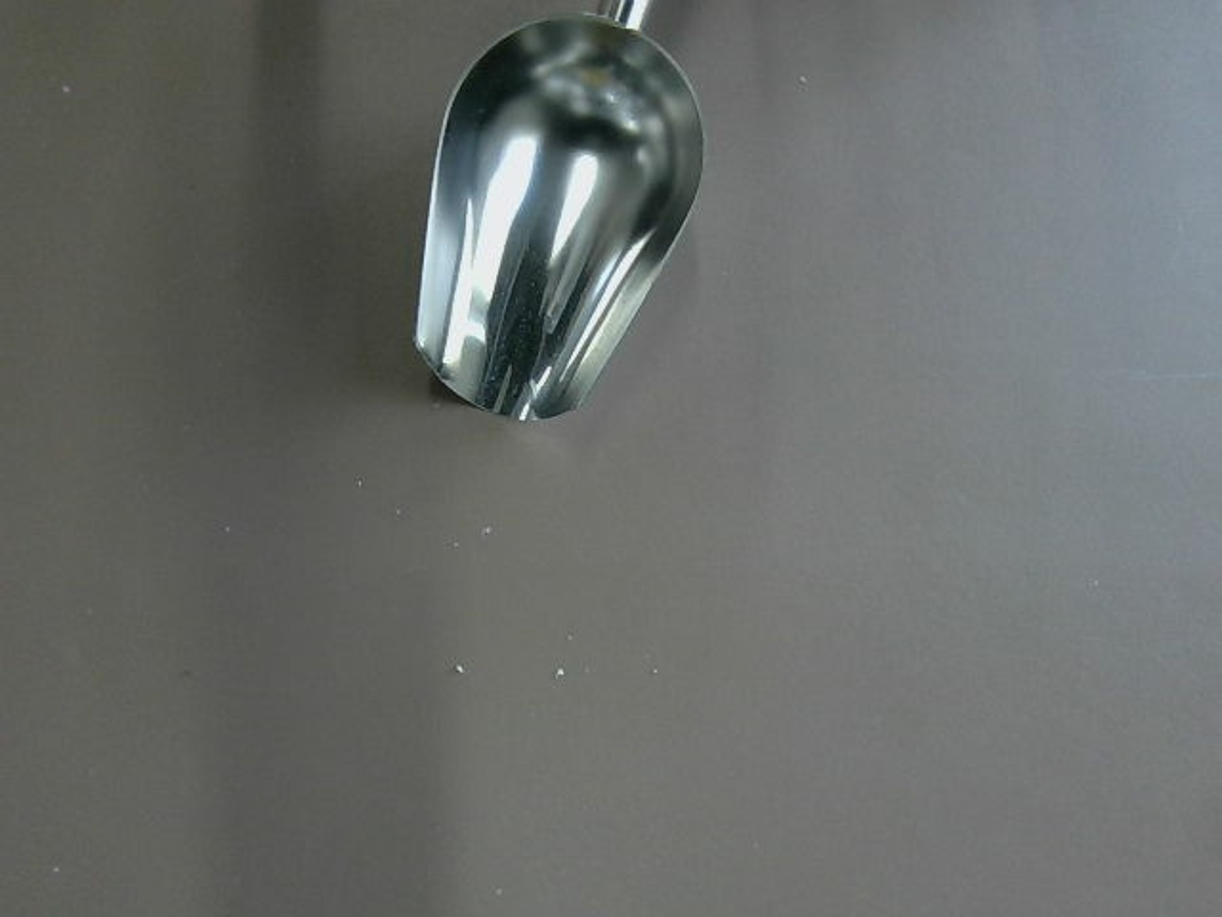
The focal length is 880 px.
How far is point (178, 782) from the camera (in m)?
0.34
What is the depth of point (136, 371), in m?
0.35
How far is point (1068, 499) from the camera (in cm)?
35.8
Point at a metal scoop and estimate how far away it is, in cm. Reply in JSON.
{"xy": [552, 213], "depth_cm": 33.1}
